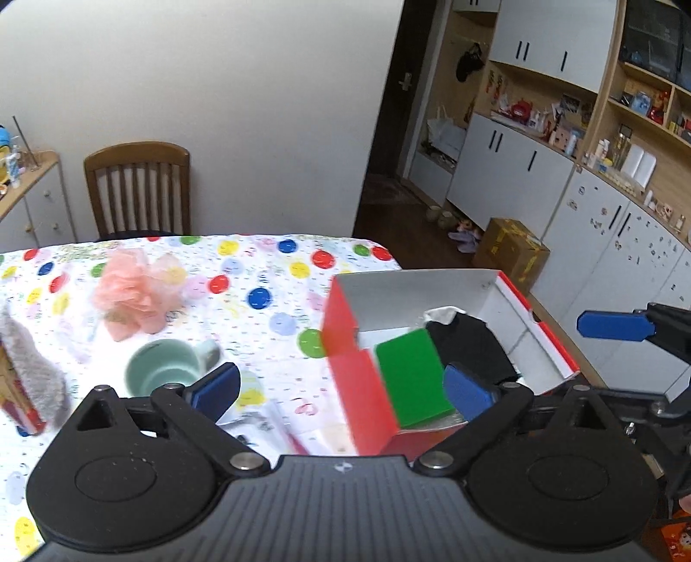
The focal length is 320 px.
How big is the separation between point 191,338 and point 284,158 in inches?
36.81

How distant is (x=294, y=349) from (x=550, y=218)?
1788 millimetres

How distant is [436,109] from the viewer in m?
2.493

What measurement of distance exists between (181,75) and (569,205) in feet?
6.278

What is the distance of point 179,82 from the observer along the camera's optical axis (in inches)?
31.92

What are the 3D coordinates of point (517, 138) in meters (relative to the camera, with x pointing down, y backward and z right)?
(-0.955, -1.692, 1.123)

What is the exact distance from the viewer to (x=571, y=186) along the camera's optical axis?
139.8 cm

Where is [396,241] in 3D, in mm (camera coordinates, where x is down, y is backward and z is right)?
(-307, -2112, 357)

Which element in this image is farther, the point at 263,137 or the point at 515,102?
the point at 515,102

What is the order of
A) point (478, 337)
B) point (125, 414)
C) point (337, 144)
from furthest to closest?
1. point (337, 144)
2. point (478, 337)
3. point (125, 414)

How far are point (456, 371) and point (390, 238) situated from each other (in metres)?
2.054

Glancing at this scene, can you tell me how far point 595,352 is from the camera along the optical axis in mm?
1339

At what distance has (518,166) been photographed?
5.675ft

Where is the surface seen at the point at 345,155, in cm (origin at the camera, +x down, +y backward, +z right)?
(-52.6, -120.9, 1.3)

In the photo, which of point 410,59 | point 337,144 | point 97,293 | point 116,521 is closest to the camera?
point 116,521

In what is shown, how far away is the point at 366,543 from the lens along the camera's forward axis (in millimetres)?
36

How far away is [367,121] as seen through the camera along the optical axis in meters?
1.139

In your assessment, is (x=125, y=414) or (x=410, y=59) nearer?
(x=125, y=414)

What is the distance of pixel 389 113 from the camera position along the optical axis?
102.33 inches

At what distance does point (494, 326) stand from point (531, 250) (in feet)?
4.404

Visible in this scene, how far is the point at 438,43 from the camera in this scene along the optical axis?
82.24 inches

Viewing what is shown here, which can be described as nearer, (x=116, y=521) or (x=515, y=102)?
(x=116, y=521)

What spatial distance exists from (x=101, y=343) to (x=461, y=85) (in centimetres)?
305.7
